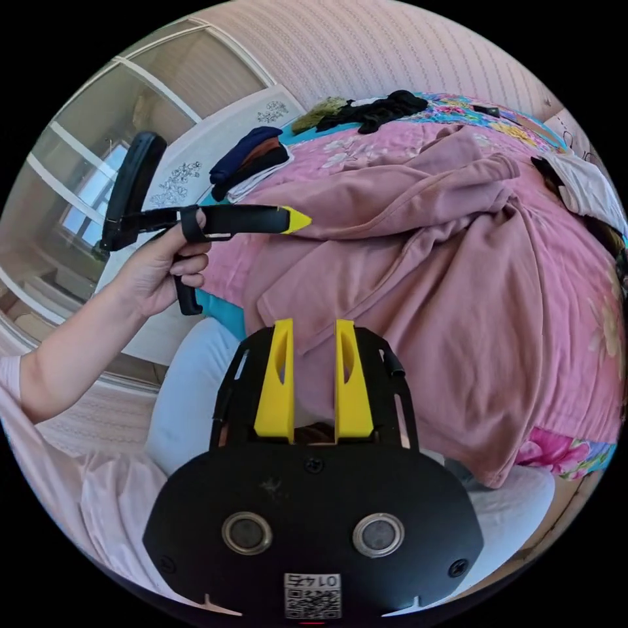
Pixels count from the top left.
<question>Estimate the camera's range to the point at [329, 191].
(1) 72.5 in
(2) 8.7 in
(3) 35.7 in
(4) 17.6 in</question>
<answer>2</answer>
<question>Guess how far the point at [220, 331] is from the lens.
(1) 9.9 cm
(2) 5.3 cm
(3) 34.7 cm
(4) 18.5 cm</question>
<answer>3</answer>
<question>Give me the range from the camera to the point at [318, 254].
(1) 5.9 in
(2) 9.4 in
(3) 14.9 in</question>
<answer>2</answer>
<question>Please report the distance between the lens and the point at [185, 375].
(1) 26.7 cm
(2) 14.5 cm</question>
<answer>1</answer>
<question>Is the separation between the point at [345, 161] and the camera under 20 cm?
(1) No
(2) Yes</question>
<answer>1</answer>
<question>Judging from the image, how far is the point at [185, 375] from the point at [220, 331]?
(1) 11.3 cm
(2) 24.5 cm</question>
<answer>1</answer>
